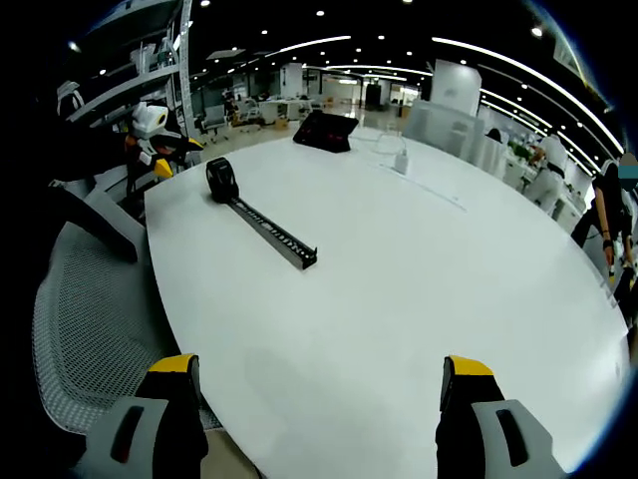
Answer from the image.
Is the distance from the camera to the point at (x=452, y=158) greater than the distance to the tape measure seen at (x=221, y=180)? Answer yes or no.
Yes.
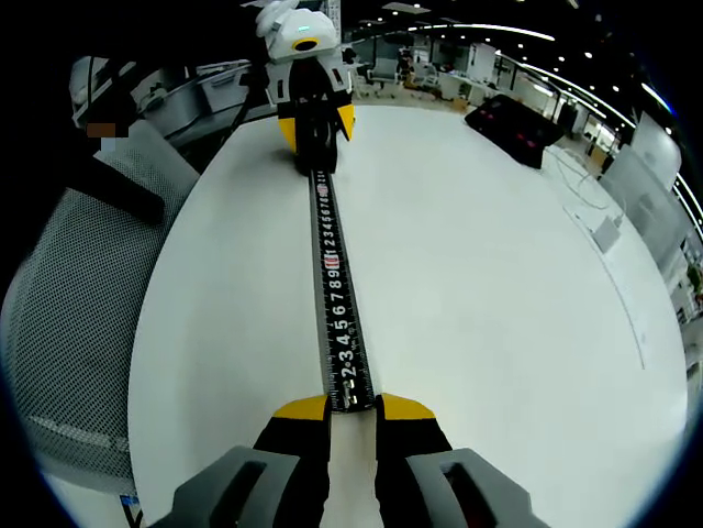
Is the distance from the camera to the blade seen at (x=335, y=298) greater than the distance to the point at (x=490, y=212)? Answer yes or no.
No.
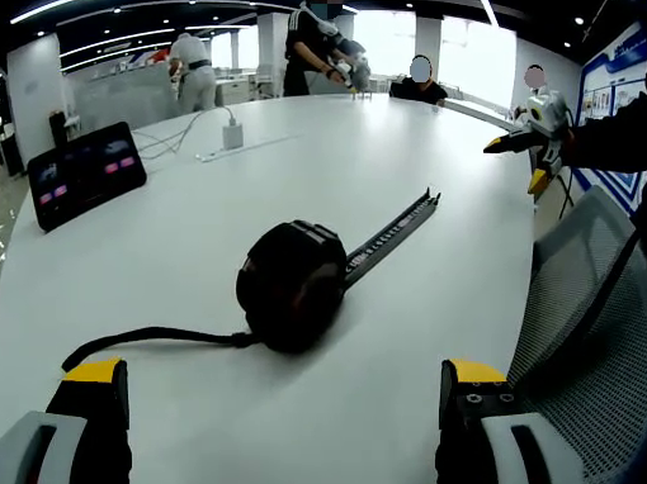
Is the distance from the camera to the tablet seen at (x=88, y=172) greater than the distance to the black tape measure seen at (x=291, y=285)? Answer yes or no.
Yes.
